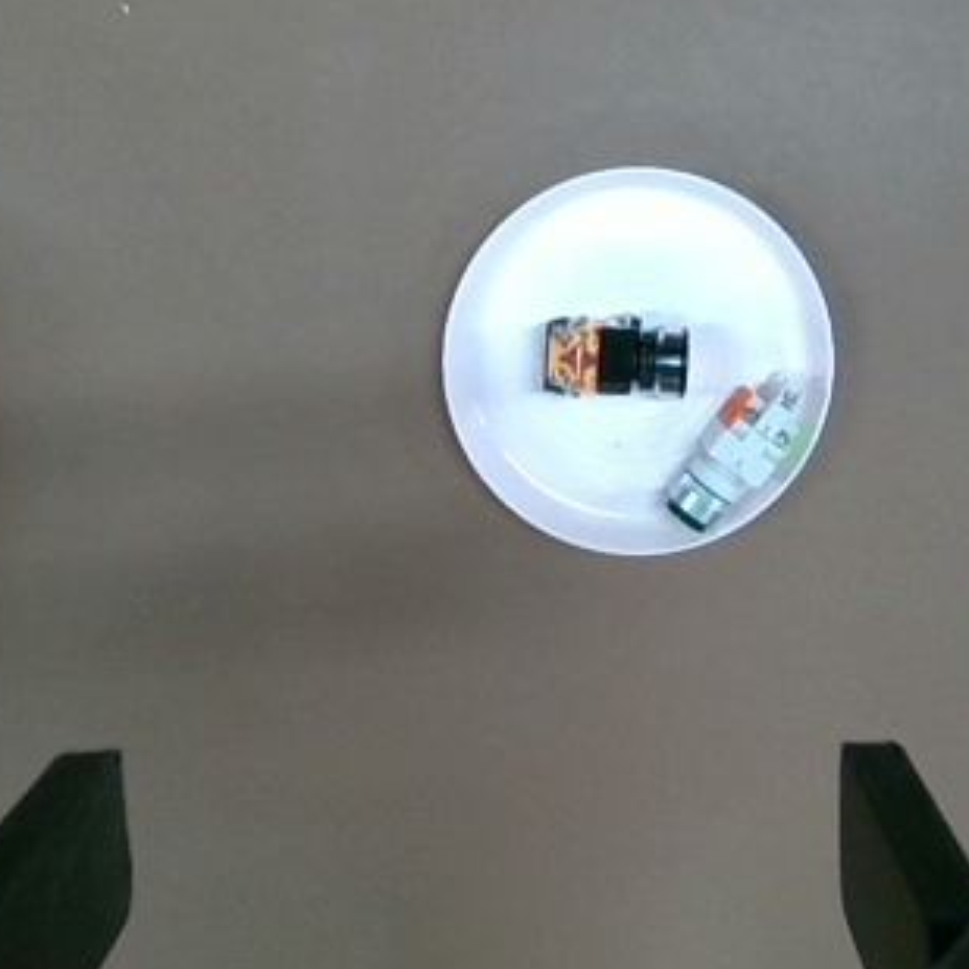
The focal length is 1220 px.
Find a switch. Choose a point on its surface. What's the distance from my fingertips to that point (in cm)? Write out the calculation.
Where the fingertips would meet: pixel (482, 769), depth ≈ 16.4 cm
Switch: pixel (738, 450), depth ≈ 56.1 cm
Ahead = object depth - fingertip depth = 56.1 - 16.4 = 39.7 cm
Right of the fingertips ≈ 9.2 cm
Down from the fingertips ≈ -0.3 cm
Distance = √(ahead² + right² + down²) = √(39.7² + 9.2² + (-0.3)²) = 40.8 cm
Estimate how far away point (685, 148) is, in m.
0.58
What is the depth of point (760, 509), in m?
0.57
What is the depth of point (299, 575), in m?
0.60
